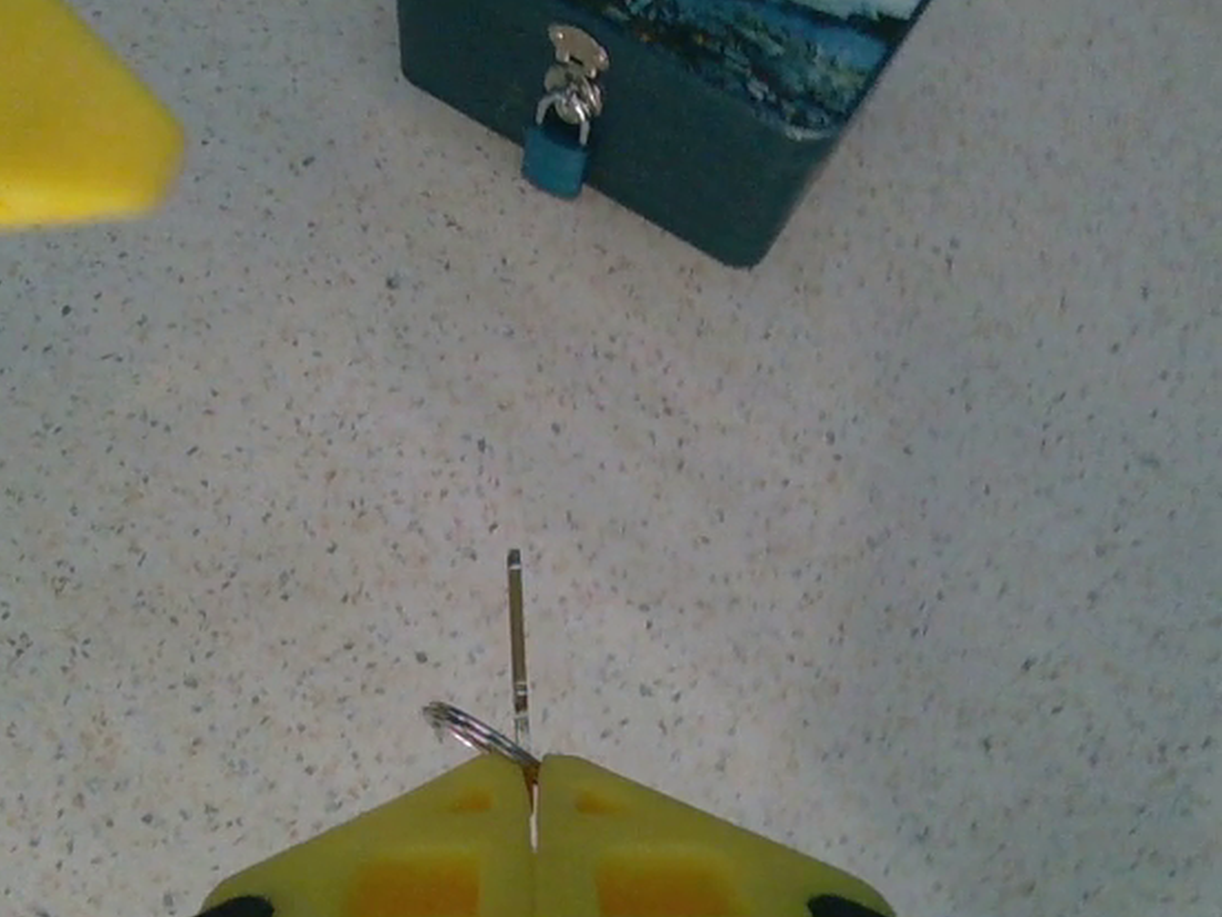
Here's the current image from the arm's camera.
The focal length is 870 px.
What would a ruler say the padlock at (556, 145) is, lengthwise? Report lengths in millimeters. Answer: 36 mm
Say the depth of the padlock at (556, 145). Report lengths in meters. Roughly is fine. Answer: 0.31 m
